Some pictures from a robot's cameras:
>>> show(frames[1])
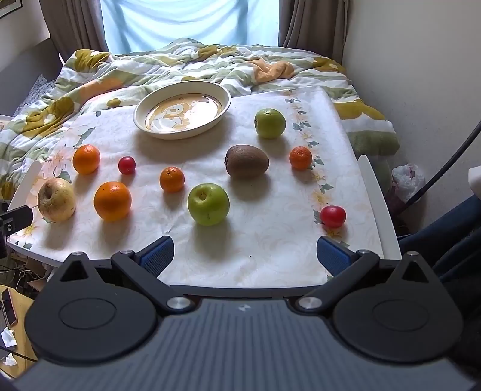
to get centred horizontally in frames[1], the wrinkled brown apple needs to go right.
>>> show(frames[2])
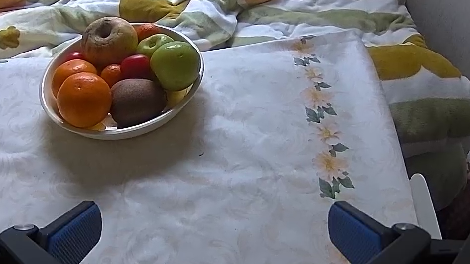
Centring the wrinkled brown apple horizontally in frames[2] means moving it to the right.
